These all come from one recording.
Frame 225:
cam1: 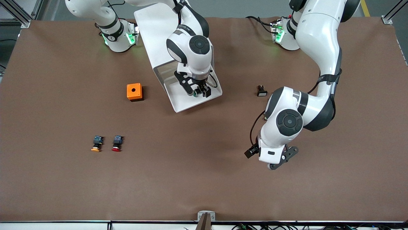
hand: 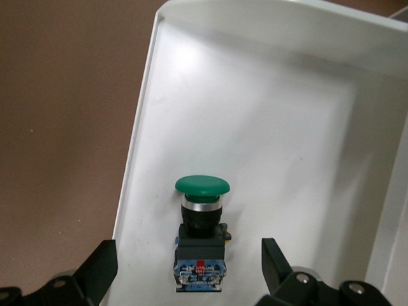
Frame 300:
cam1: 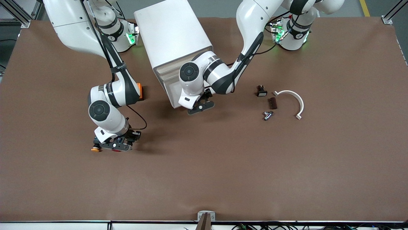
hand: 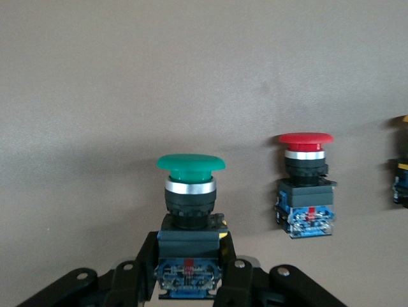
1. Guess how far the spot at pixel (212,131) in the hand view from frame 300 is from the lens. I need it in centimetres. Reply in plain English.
The spot at pixel (212,131) in the hand view from frame 300 sits about 20.1 centimeters away.
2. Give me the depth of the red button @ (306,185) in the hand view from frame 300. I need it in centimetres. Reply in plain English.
About 18.4 centimeters.
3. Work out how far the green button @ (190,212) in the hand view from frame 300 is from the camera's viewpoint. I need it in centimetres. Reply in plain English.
13.3 centimeters from the camera.
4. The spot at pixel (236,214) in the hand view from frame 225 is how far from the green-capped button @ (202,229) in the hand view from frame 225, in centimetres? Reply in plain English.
The distance is about 4.0 centimeters.
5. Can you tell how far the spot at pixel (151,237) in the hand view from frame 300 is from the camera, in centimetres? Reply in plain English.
14.9 centimeters or so.
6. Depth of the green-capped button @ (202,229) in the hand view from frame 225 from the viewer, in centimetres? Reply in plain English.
Roughly 16.8 centimeters from the viewpoint.
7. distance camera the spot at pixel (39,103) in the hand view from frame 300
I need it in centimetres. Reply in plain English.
Maybe 19.3 centimeters.
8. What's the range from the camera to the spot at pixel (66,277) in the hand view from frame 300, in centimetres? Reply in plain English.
Close to 10.7 centimeters.
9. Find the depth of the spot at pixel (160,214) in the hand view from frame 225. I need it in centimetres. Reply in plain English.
Roughly 19.1 centimeters from the viewpoint.
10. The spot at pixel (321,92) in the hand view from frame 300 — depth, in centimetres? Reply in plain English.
Close to 20.3 centimeters.
